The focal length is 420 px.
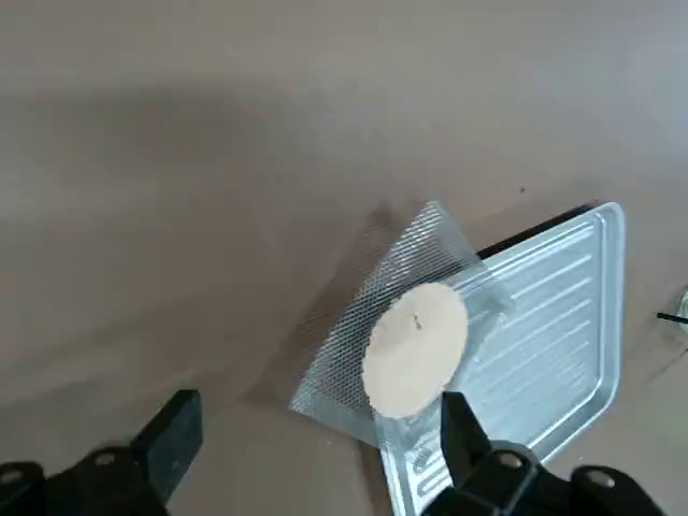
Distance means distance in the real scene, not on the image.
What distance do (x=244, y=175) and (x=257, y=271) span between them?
0.044m

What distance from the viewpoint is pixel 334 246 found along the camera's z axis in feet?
0.707

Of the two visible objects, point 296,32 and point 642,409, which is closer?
point 296,32

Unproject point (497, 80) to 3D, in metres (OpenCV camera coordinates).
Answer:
(0.092, -0.111, 0.251)

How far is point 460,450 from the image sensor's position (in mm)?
113

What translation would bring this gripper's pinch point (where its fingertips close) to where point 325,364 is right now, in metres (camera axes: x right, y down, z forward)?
(-0.003, 0.004, 0.070)

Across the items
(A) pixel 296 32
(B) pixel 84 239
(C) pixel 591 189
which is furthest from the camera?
(C) pixel 591 189

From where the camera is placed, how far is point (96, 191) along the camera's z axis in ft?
0.515

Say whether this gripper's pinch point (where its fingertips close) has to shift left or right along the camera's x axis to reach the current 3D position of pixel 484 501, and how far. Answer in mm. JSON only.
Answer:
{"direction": "right", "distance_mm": 34}

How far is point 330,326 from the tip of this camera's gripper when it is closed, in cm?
7.0

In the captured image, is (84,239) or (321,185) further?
(321,185)

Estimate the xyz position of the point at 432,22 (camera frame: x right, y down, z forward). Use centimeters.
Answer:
(4.6, -12.8, 21.9)

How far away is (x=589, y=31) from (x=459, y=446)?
305mm

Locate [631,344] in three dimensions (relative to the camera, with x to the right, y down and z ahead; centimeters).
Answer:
(28.5, 8.0, 41.2)

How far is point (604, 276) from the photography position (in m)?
0.350

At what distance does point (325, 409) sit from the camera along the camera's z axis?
229 millimetres

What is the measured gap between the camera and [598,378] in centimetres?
38.4

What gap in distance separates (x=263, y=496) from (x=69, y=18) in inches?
9.06

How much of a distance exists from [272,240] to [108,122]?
81 millimetres

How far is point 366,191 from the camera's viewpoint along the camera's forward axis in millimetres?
219

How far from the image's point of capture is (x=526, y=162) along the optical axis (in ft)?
0.914

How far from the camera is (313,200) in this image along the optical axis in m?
0.204

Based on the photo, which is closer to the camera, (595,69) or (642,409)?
(595,69)

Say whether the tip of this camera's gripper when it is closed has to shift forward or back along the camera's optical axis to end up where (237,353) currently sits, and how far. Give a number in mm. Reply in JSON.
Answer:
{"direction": "forward", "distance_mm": 43}

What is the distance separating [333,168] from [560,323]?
0.784 feet

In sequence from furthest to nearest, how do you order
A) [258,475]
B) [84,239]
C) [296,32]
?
[258,475] > [296,32] > [84,239]

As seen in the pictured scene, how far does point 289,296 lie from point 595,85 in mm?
272
